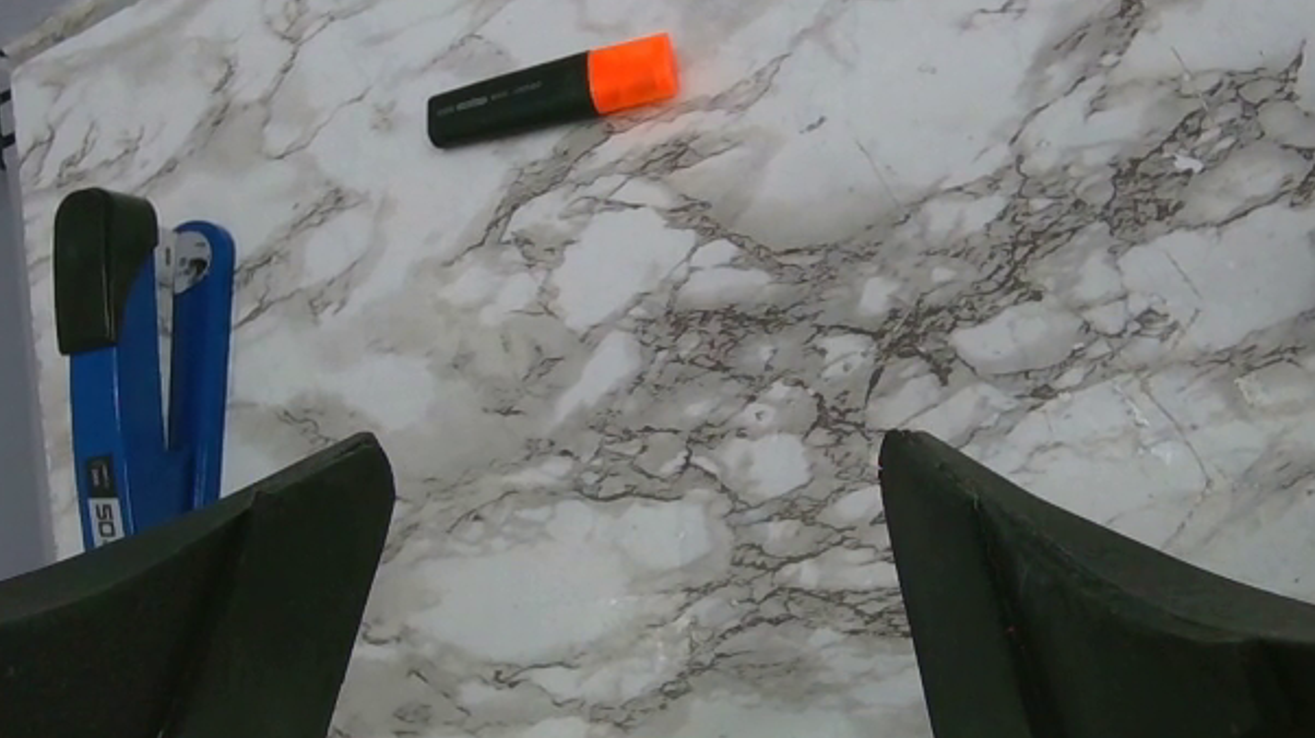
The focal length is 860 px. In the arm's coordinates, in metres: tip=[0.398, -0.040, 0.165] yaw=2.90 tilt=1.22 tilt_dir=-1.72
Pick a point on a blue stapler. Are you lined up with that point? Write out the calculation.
Blue stapler: at (132, 284)
Spot straight below the gripper: (761, 542)
Offset right in the picture ≈ -0.229 m
Offset up in the picture ≈ 0.098 m
Picture right, in the arm's axes = (cos(yaw), sin(yaw)) = (cos(2.90), sin(2.90)) = (-0.971, 0.239)
Picture up, in the arm's axes = (-sin(yaw), cos(yaw)) = (-0.239, -0.971)
Move = offset right × picture right + offset up × picture up = -0.229 × (-0.971, 0.239) + 0.098 × (-0.239, -0.971) = (0.199, -0.150) m
New position = tip + move = (0.398, -0.040) + (0.199, -0.150) = (0.597, -0.190) m
Length of the move = √(0.199² + (-0.150)²) = 0.249 m
Lined up (within 0.02 m)? 0.249 ≥ 0.02, so no
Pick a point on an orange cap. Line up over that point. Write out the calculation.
Orange cap: at (632, 73)
Spot straight below the gripper: (761, 542)
Offset right in the picture ≈ -0.039 m
Offset up in the picture ≈ 0.177 m
Picture right, in the arm's axes = (cos(yaw), sin(yaw)) = (cos(2.90), sin(2.90)) = (-0.971, 0.239)
Picture up, in the arm's axes = (-sin(yaw), cos(yaw)) = (-0.239, -0.971)
Move = offset right × picture right + offset up × picture up = -0.039 × (-0.971, 0.239) + 0.177 × (-0.239, -0.971) = (-0.004, -0.181) m
New position = tip + move = (0.398, -0.040) + (-0.004, -0.181) = (0.394, -0.221) m
Length of the move = √((-0.004)² + (-0.181)²) = 0.181 m
Already lined up (within 0.02 m)? 0.181 ≥ 0.02, so no
